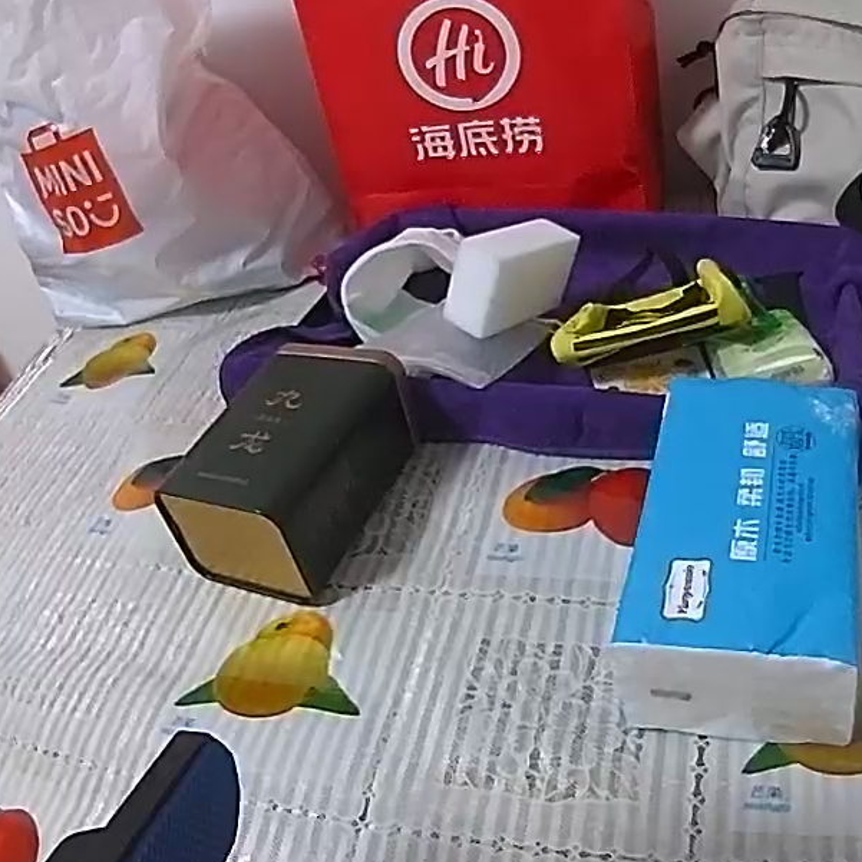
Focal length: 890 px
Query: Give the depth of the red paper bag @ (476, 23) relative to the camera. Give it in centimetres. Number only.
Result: 50.9
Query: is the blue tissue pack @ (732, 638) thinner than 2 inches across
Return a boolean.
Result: false
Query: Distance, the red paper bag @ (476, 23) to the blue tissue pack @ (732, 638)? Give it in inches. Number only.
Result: 17.0
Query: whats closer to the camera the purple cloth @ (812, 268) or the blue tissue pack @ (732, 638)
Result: blue tissue pack
